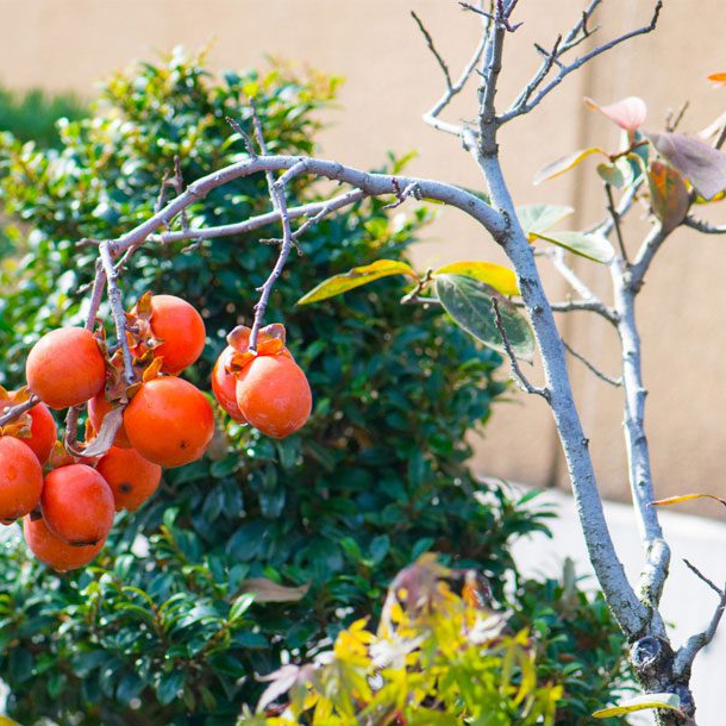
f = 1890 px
<question>Let me check the distance from the fruit stem at (117, 308) to the cluster of persimmons at (118, 421). I need it in millimeters. Digits only.</question>
<answer>56</answer>
<question>Let me check the distance from the ripe persimmon at (169, 421) to the point at (212, 619). I need it in millimeters. Digits only.</question>
<answer>340</answer>
<question>Let me check the distance from the point at (609, 571) to the point at (151, 589). I need it in millimeters. Digits only.</question>
<answer>343</answer>
<question>Which of these two is further from the camera: the ripe persimmon at (169, 421), the point at (212, 145)?</question>
<answer>point at (212, 145)</answer>
<question>Does the cluster of persimmons at (118, 421) appear deeper in the image than the point at (151, 589)?</question>
<answer>no</answer>
<question>What's the camera depth reading for the fruit stem at (117, 308) (millimeters)? Digits only.</question>
<answer>833</answer>
